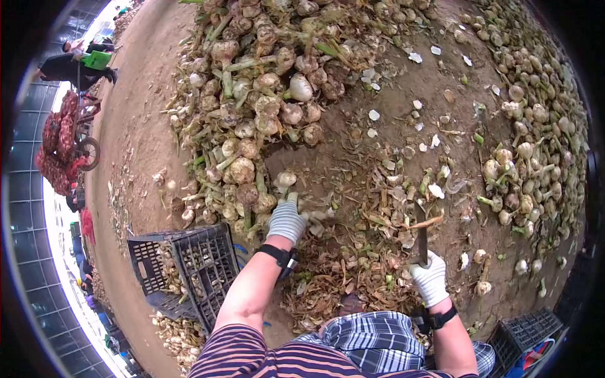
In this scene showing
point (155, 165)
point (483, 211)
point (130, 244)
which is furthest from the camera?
point (155, 165)

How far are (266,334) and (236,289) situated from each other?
487 mm

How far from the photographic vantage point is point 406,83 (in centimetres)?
41.1

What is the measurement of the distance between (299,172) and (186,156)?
1.596 feet

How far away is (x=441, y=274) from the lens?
0.29 meters

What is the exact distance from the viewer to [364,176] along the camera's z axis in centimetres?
46.3

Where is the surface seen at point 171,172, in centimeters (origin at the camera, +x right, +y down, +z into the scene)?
(-57.7, -9.5, 69.9)

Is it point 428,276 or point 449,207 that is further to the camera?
point 449,207

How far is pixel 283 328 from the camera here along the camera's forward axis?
0.56 m

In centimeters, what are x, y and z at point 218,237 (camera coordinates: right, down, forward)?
(-26.6, 13.2, 55.3)

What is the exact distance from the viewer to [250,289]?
0.29 meters

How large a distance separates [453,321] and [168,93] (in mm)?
1323

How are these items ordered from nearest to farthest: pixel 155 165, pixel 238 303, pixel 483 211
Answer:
1. pixel 238 303
2. pixel 483 211
3. pixel 155 165

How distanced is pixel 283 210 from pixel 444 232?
1.398 feet

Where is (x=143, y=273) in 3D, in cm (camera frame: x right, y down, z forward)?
(-67.1, 32.8, 55.2)

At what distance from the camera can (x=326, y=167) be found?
490mm

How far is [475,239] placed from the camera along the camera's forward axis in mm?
377

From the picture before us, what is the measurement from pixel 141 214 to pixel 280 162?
924mm

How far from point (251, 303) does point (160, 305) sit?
0.57 meters

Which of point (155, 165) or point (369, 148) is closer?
point (369, 148)

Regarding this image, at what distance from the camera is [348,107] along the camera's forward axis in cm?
46.2

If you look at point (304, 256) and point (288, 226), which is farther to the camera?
point (304, 256)

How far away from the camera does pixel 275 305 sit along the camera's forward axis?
571mm
